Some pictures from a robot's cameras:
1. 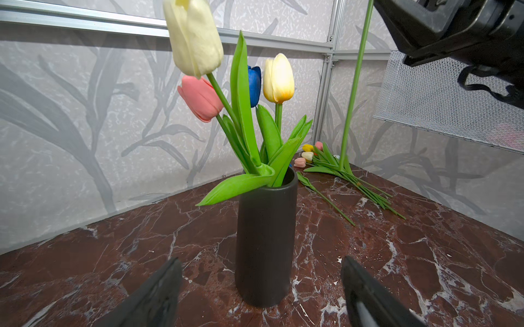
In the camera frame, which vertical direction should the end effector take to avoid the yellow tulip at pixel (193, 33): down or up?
down
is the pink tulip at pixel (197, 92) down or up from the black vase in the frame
up
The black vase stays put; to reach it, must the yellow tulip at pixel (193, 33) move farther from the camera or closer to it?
farther
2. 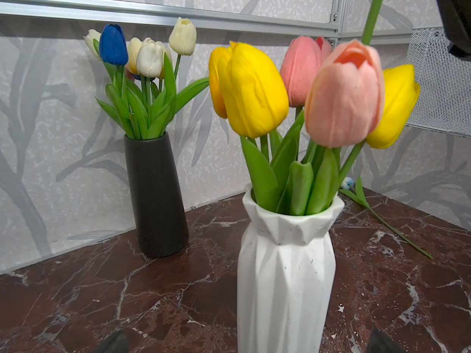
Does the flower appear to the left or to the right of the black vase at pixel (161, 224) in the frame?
right
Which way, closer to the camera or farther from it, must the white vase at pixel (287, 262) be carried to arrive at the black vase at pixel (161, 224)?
farther
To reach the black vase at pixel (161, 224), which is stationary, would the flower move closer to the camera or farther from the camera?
farther
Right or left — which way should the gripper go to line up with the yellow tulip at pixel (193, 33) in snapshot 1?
left
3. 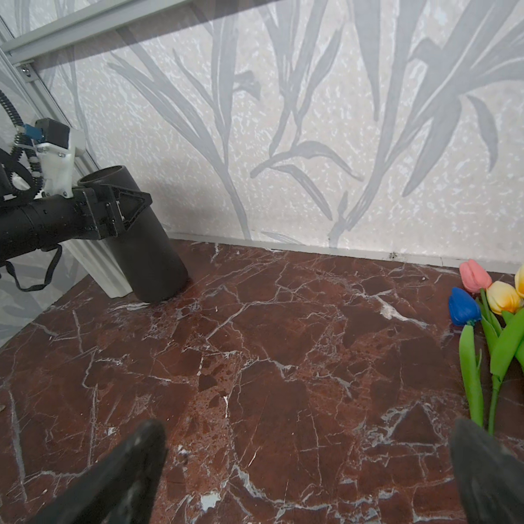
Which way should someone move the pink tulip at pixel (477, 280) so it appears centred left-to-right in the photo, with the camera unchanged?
left
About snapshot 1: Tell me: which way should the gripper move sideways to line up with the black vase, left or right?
right
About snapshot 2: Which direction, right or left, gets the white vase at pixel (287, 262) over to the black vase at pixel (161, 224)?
left
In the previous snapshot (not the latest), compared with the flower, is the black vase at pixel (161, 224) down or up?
down
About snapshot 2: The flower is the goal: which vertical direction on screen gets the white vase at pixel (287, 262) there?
up
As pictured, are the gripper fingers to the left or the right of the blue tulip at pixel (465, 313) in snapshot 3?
left
